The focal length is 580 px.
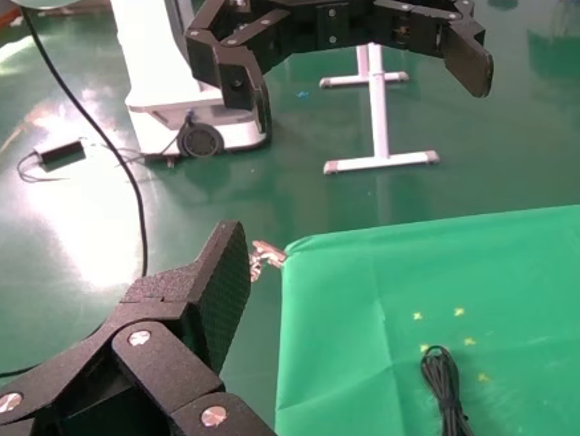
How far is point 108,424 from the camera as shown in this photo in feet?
0.333

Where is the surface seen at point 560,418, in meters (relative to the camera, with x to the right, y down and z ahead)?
(0.310, 0.231, 0.627)

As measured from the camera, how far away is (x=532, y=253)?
867mm

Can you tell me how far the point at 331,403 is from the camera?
69.8 centimetres

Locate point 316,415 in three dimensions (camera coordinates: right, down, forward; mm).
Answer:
(33, 231, 688)

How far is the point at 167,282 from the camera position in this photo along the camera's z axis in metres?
0.123

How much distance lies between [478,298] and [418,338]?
0.385 feet

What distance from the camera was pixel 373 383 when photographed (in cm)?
71.2

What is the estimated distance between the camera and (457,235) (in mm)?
927

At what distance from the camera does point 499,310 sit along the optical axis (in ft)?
2.555

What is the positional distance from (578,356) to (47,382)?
732 millimetres

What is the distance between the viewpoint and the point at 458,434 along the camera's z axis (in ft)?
2.074

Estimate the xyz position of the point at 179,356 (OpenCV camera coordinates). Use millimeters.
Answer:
(-18, 23, 100)

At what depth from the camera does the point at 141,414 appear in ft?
0.344
